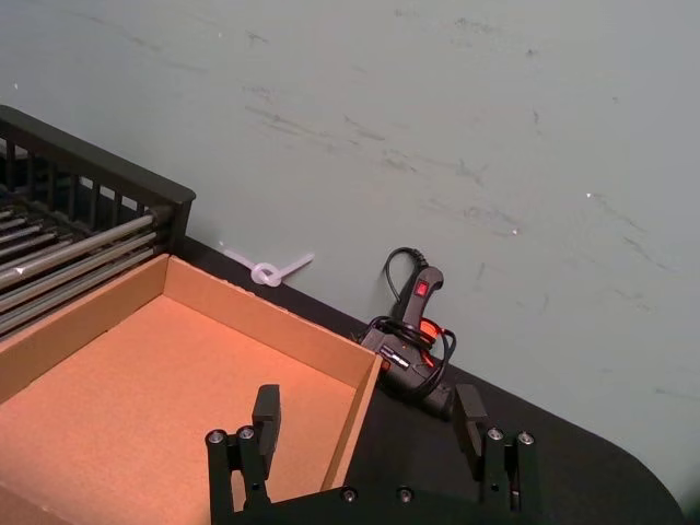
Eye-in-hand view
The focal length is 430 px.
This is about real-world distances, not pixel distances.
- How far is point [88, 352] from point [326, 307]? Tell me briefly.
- Approximately 0.218 meters.
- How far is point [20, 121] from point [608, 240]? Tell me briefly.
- Approximately 0.506 meters.
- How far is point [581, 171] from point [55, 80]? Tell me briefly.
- Approximately 0.527 meters.
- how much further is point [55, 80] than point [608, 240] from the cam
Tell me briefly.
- By about 0.104 meters.
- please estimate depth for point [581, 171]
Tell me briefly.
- Depth: 0.339 meters.
